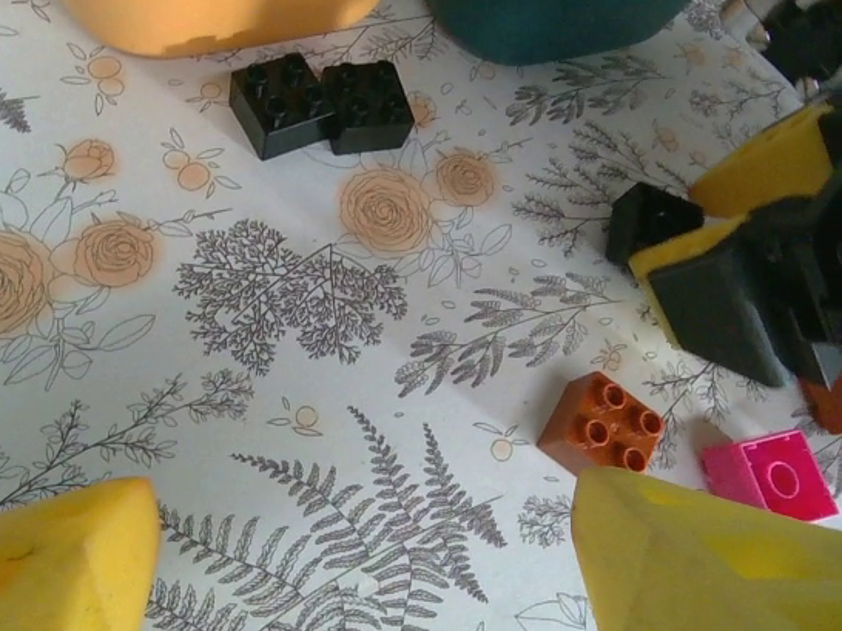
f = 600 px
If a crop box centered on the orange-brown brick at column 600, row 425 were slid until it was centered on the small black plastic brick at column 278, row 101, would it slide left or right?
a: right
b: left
b

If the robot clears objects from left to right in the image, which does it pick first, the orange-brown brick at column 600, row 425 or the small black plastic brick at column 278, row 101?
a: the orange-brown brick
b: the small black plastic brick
b

